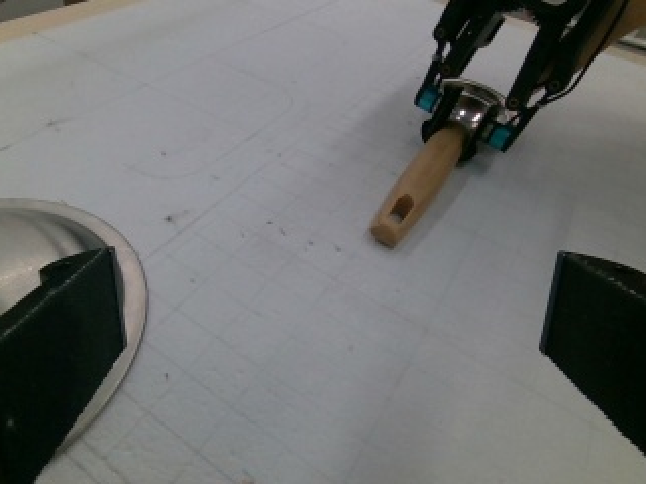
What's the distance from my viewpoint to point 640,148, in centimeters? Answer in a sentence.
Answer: Measured from the camera, point 640,148 is 36.9 centimeters away.
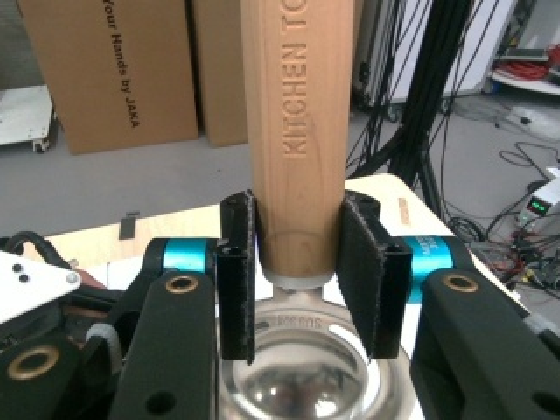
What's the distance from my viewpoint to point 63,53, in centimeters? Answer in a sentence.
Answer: Measured from the camera, point 63,53 is 147.7 centimeters away.
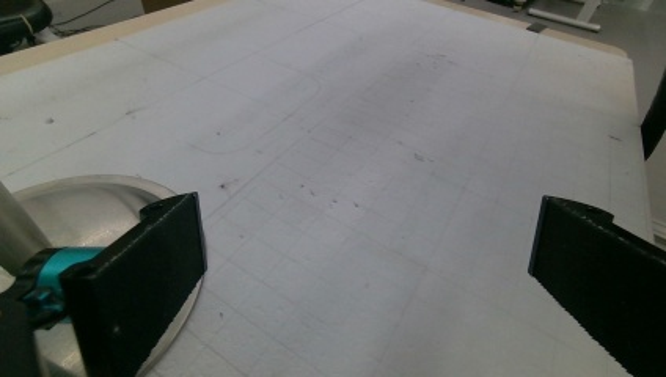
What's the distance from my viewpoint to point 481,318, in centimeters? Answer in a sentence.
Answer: Measured from the camera, point 481,318 is 17.9 centimeters away.
